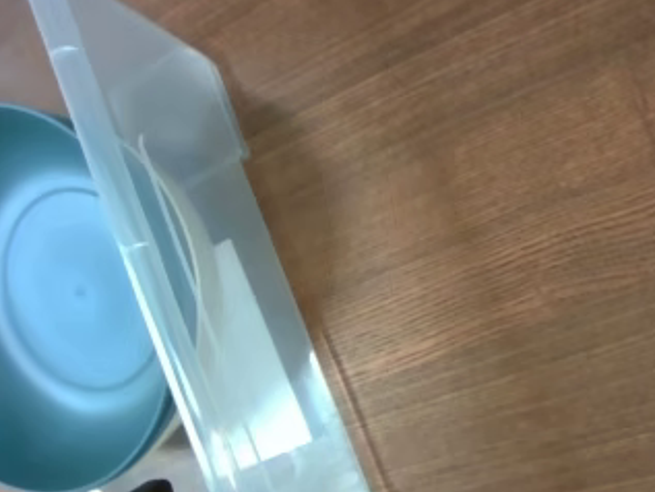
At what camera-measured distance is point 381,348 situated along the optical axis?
0.358 m

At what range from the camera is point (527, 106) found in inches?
12.73

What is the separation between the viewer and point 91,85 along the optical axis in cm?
27.3

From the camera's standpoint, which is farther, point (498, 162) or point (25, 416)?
point (25, 416)

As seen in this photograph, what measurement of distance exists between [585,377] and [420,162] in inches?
5.42

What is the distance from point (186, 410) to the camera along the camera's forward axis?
0.248 metres

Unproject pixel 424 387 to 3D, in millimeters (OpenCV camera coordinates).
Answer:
(52, 74, 347)

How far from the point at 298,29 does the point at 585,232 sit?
0.628 feet

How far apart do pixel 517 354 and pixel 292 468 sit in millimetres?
139

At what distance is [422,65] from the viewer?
1.142ft

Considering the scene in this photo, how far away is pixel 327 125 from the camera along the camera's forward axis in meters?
0.373

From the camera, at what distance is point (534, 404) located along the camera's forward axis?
322mm

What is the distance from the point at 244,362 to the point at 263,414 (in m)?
0.030

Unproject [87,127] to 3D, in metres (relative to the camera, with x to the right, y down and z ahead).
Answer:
(-0.086, -0.043, 0.268)

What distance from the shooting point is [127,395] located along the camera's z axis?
0.400 m

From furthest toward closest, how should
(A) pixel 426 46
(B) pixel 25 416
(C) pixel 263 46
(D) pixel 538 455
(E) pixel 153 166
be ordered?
1. (B) pixel 25 416
2. (C) pixel 263 46
3. (A) pixel 426 46
4. (D) pixel 538 455
5. (E) pixel 153 166

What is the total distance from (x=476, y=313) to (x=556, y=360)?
47mm

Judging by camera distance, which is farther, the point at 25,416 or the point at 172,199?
the point at 25,416

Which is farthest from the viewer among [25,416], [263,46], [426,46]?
[25,416]

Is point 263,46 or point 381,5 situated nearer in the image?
point 381,5

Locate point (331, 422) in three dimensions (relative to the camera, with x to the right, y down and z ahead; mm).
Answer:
(3, 97, 368)

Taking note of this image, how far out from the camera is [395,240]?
355 mm

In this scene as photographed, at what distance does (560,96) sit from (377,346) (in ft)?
0.525
